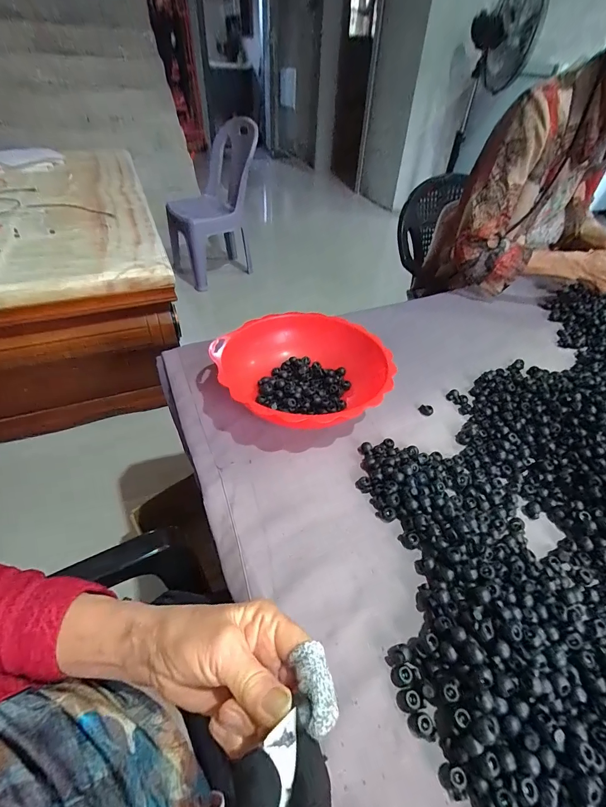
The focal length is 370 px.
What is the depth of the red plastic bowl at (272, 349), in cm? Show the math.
Edge pixels: (215, 367), (397, 367)
Real span ≈ 26.3 cm
Span in the image = 397 - 215 = 182 px
Distance = focal length · real span / span in the image = 370 · 26.3 / 182 = 53.5 cm
